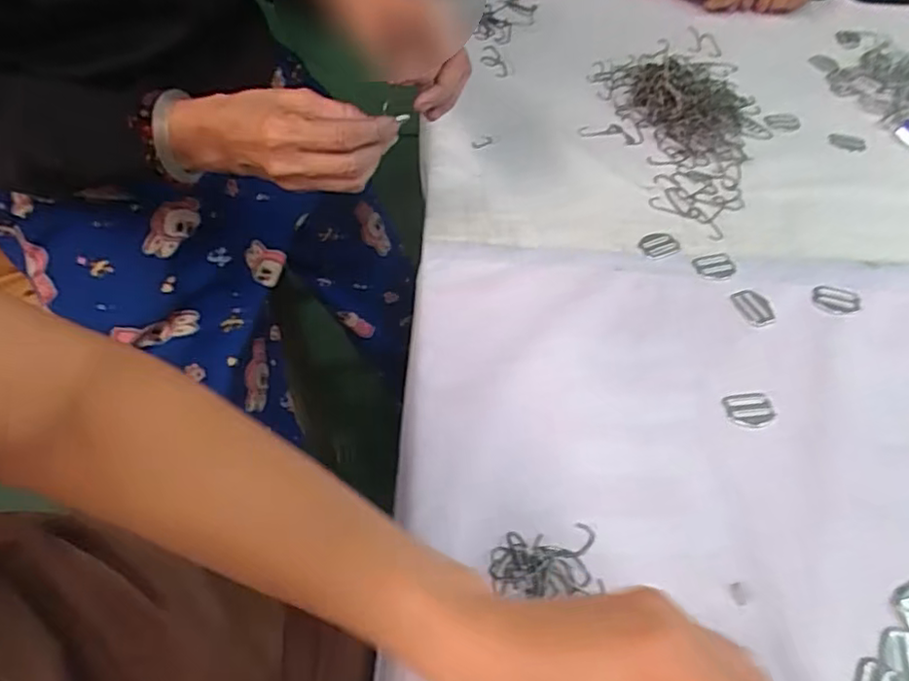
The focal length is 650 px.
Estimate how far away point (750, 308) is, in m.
0.48
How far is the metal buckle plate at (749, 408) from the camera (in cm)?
43.2
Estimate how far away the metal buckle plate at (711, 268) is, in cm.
50.3
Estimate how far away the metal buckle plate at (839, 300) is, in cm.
49.0
